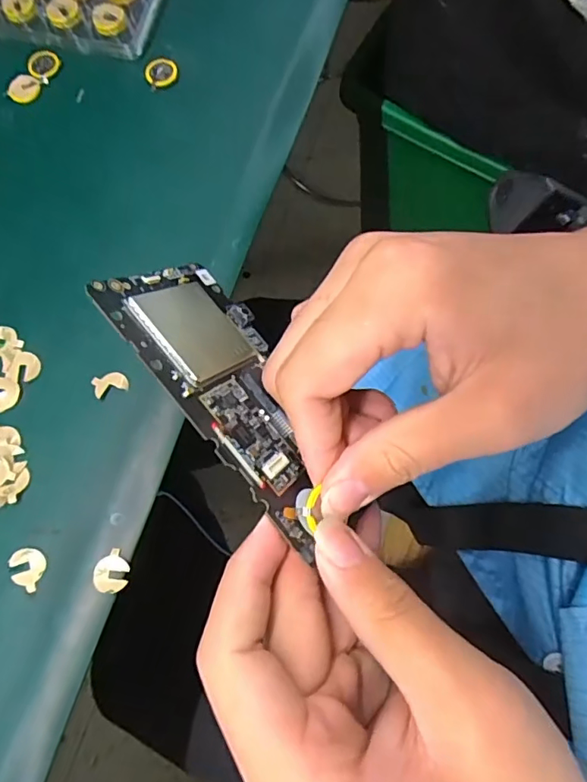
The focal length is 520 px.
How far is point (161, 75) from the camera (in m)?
0.326
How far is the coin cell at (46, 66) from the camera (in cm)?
33.4
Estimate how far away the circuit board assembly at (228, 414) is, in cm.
19.9
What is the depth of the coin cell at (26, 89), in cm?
33.0
